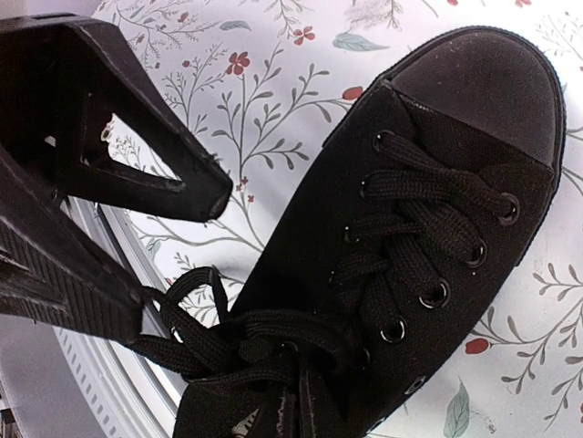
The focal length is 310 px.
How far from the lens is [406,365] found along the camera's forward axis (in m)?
0.081

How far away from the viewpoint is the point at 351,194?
10.7 cm

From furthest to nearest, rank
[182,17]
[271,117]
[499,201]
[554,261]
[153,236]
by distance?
[182,17], [153,236], [271,117], [554,261], [499,201]

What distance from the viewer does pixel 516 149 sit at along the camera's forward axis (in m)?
0.077

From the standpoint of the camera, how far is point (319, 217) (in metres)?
0.114

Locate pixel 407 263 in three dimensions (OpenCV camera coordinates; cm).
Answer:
(3.3, 1.3, 8.4)

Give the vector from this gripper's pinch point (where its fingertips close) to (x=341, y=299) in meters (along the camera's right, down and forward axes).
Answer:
(0.014, -0.026, 0.004)

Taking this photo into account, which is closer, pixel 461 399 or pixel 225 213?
pixel 461 399

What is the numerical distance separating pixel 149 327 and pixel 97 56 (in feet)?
0.567

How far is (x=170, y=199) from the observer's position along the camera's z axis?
0.302 feet

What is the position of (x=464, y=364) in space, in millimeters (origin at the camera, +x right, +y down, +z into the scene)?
(74, 64, 110)

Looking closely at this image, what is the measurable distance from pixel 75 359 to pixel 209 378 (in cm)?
24.0

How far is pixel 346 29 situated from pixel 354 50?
0.017m

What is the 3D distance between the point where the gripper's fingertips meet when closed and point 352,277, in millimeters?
38

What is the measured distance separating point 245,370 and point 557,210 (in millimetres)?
139

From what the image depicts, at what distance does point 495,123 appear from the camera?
0.263 ft

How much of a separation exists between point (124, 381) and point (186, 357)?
0.166 metres

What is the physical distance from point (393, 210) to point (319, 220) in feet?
0.098

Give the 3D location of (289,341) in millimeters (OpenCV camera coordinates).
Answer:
(-1, 37, 88)

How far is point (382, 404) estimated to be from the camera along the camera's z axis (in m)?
0.081

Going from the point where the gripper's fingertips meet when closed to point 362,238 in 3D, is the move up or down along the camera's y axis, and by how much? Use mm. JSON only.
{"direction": "up", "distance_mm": 45}

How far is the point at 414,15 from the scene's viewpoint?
0.137 metres

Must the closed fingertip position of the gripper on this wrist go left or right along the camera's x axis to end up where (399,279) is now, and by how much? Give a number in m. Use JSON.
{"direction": "right", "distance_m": 0.029}

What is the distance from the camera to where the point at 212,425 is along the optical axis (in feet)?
0.325

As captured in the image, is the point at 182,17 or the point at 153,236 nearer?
the point at 153,236

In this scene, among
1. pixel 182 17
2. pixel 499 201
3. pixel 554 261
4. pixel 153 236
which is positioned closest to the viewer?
pixel 499 201
